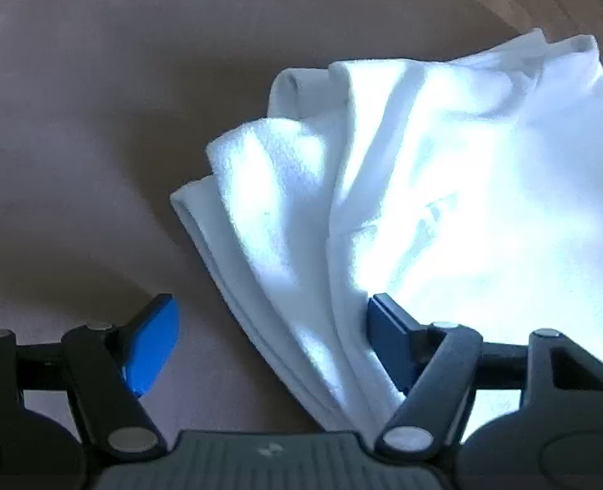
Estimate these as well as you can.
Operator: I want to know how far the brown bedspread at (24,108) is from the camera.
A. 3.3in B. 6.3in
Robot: B
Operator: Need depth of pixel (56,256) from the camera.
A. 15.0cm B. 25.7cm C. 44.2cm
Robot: A
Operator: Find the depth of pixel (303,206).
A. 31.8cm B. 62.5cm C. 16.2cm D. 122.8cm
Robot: C
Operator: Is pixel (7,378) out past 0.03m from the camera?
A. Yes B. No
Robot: A
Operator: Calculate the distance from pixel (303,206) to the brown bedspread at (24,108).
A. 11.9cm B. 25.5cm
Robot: A
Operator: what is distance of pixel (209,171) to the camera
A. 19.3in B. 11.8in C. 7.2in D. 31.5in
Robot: C
